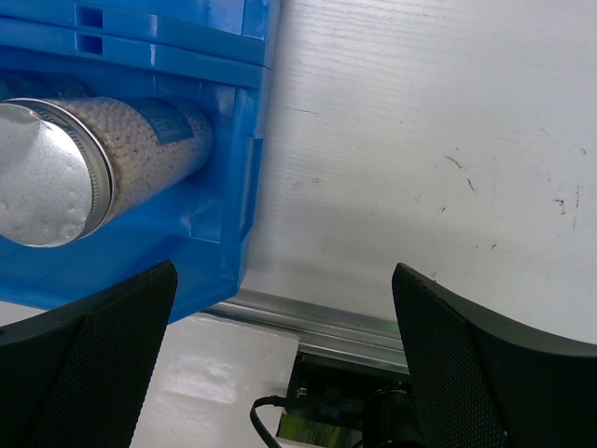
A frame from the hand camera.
<question>Say how far the surface at (291,41) is from the surface at (492,51).</question>
<answer>135 millimetres.</answer>
<question>Looking at this photo, is the surface at (570,45) or the surface at (82,363) farther from where the picture was taken?</question>
<answer>The surface at (570,45).</answer>
<question>Would you say the surface at (97,421) or the surface at (492,51) is farther from the camera?</question>
<answer>The surface at (492,51).</answer>
<question>Does the surface at (128,346) sit beyond the 160 millimetres mark from the camera? Answer yes or no.</question>
<answer>No.</answer>
<question>How far does the camera sit from the surface at (207,264)?</question>
<answer>272 millimetres.</answer>
<question>Distance, the surface at (97,421) to the surface at (82,363)?</question>
<answer>18 millimetres.</answer>
<question>Depth estimate for the surface at (291,41), please.</question>
<answer>252 millimetres.</answer>
